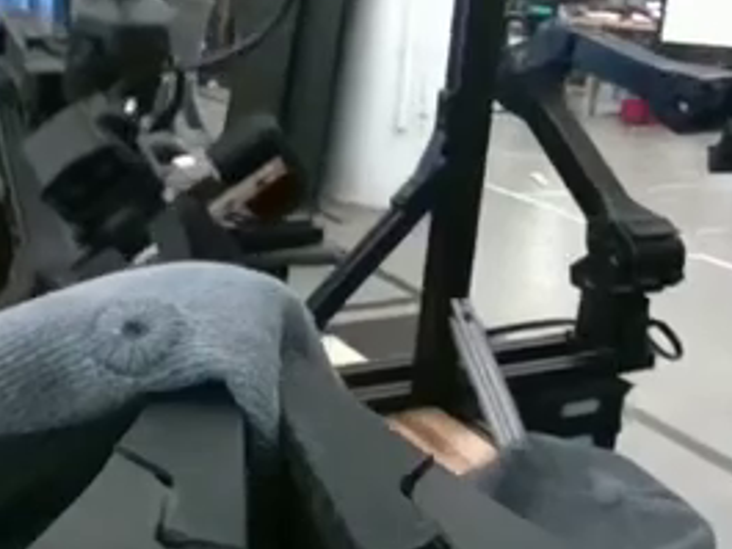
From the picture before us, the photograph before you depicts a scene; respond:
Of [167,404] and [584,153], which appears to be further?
[584,153]

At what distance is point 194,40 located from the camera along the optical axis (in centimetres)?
50.7

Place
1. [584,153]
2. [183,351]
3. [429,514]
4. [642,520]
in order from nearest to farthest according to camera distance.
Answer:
[429,514]
[183,351]
[642,520]
[584,153]

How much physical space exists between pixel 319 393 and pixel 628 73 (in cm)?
93.3

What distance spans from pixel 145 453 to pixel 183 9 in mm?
463

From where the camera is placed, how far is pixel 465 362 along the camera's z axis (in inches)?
33.97

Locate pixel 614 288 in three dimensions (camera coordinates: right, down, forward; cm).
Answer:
(24.8, 1.3, 100.1)

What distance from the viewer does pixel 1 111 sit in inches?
28.82

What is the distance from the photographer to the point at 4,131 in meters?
0.728

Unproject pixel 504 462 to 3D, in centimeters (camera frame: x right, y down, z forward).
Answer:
(9.1, 13.0, 66.3)

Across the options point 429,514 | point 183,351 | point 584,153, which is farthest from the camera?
point 584,153

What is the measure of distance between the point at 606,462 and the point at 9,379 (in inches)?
24.57

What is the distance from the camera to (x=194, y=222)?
451 millimetres

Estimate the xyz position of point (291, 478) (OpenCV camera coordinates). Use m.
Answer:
(-0.007, 0.019, 0.084)

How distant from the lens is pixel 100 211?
458mm

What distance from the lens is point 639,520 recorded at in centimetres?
62.6

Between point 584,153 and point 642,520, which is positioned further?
point 584,153

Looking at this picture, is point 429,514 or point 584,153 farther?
point 584,153

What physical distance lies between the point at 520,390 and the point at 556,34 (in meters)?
0.389

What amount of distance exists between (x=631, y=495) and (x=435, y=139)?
1.102ft

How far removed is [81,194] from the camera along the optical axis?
449 millimetres

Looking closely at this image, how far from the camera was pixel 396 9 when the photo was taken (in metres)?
4.435
